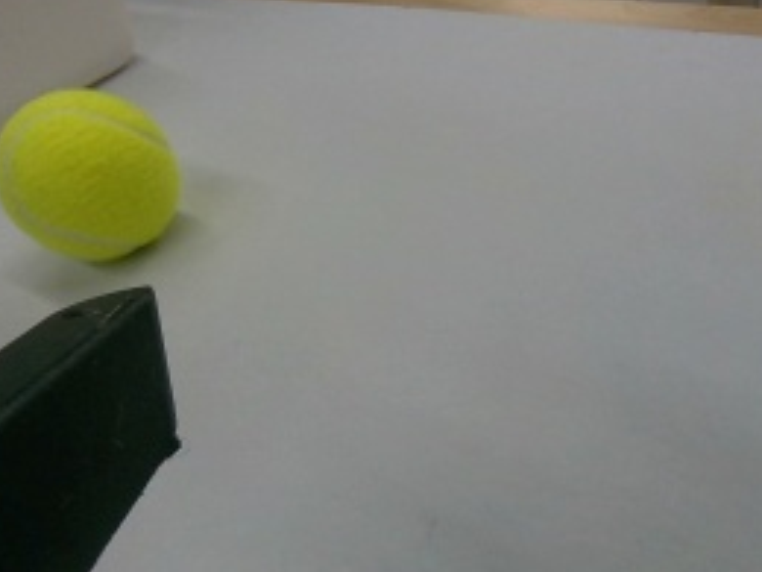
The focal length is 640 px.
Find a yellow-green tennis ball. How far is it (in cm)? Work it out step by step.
Location: (86, 165)
Edges: (86, 92), (86, 259)
Size in pixels = 259 − 92 = 167 px
Actual size ≈ 6.4 cm
Depth = focal length × actual size ÷ size in pixels = 640 × 6.4 ÷ 167 = 24.5 cm
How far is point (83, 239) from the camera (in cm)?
24.4
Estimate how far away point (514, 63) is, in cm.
36.6
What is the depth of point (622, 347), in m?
0.201
